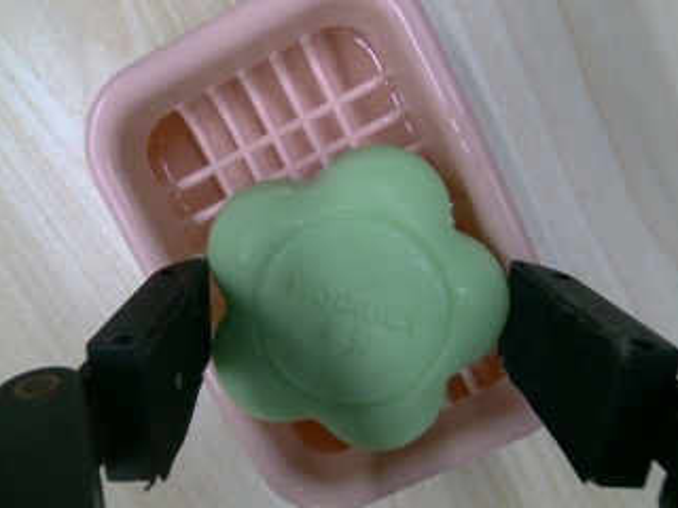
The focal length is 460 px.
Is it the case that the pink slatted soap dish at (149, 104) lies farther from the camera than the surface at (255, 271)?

yes

